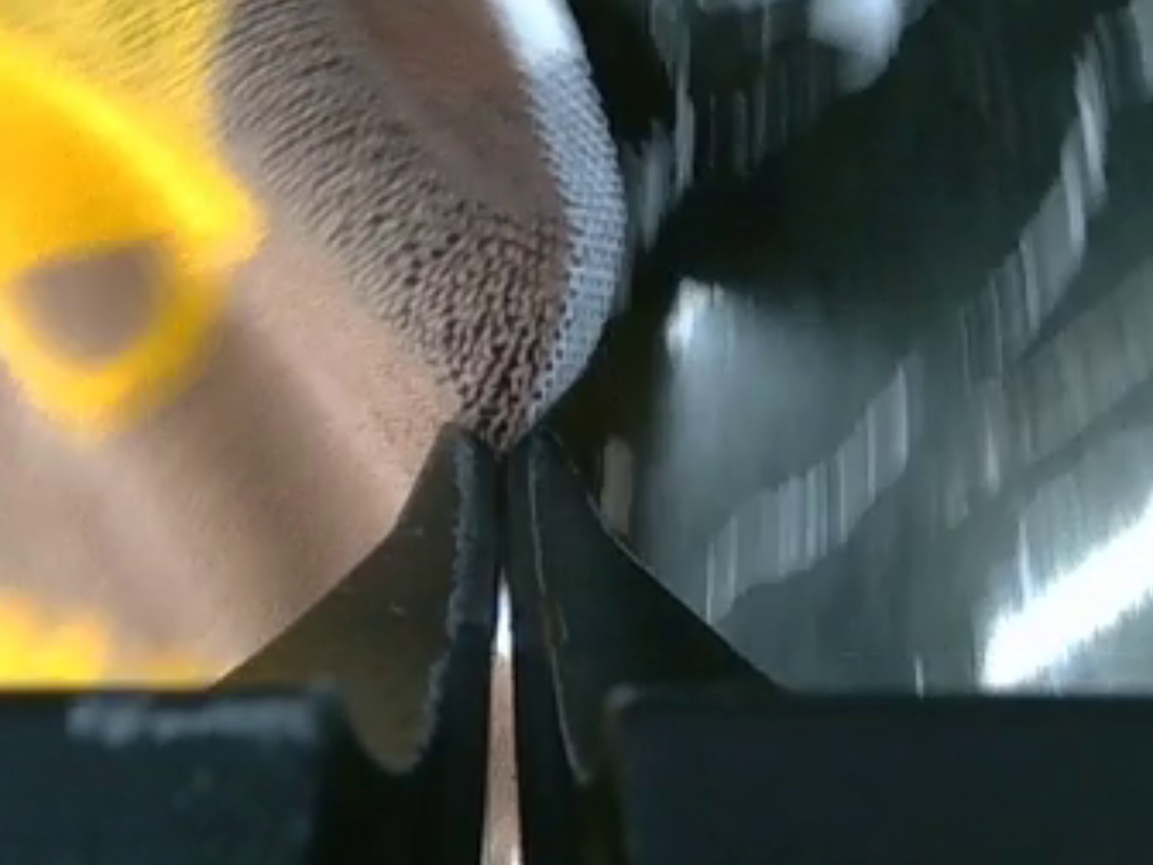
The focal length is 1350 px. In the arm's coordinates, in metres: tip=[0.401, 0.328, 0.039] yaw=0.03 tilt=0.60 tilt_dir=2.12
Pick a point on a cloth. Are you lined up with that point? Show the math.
Cloth: pixel (5, 128)
Going straight down, the gripper lands at: (574, 358)
Error right in the picture ≈ -0.083 m
Error up in the picture ≈ 0.025 m
Picture right, in the arm's axes = (cos(yaw), sin(yaw)) = (cos(0.03), sin(0.03)) = (1.000, 0.030)
Picture up, in the arm's axes = (-sin(yaw), cos(yaw)) = (-0.030, 1.000)
Move = error right × picture right + error up × picture up = -0.083 × (1.000, 0.030) + 0.025 × (-0.030, 1.000) = (-0.084, 0.023) m
New position = tip + move = (0.401, 0.328) + (-0.084, 0.023) = (0.317, 0.351) m
Length of the move = √((-0.084)² + 0.023²) = 0.087 m
Lined up (within 0.02 m)? 0.087 ≥ 0.02, so no
